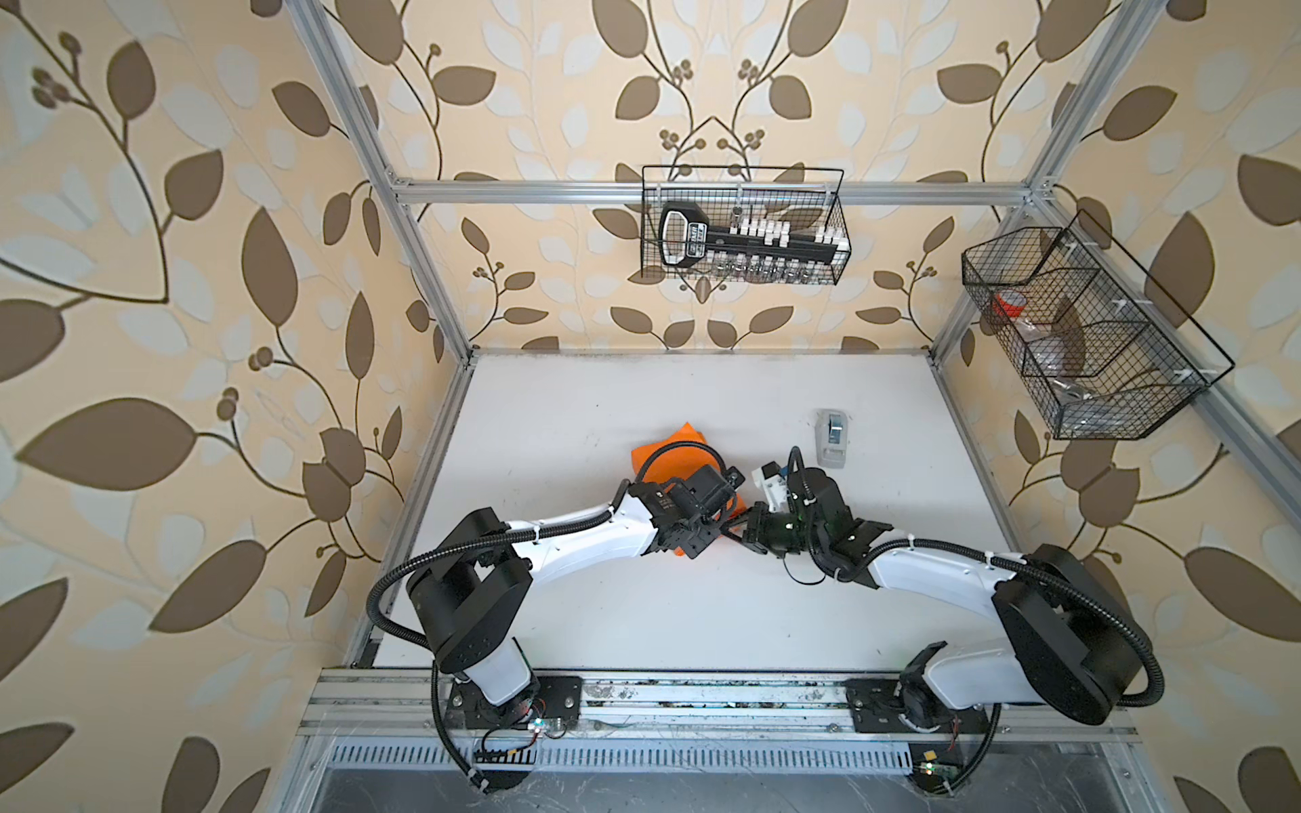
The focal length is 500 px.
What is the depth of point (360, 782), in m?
0.698
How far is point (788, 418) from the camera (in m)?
1.092
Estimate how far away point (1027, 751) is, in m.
0.715
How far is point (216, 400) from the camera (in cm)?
60.4
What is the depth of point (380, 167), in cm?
89.3
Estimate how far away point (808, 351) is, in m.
1.258
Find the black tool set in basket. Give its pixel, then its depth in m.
(685, 238), 0.861 m
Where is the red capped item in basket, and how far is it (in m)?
(1007, 301), 0.888 m
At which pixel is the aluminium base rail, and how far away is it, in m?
(365, 721), 0.742 m
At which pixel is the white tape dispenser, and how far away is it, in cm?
(831, 425), 102.3 cm
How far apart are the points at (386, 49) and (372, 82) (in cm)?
6.4
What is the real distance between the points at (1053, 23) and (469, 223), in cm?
102.9
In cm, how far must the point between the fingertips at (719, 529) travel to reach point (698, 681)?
23.6
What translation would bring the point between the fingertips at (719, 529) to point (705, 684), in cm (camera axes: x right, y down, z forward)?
-3.0, 22.6, -6.9
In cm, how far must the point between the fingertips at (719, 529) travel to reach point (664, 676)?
24.4
